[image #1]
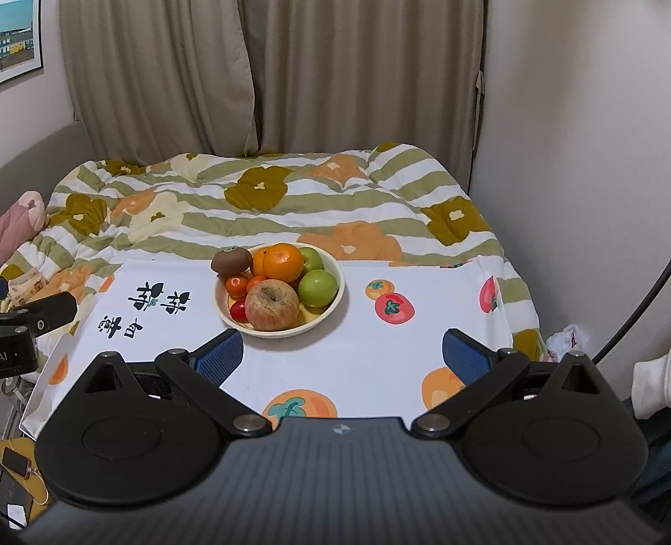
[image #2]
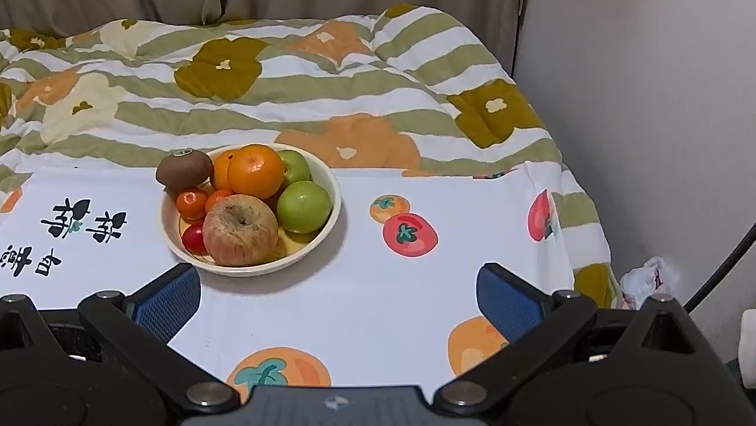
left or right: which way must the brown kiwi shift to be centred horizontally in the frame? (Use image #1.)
right
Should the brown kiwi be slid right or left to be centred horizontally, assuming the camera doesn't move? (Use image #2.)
right
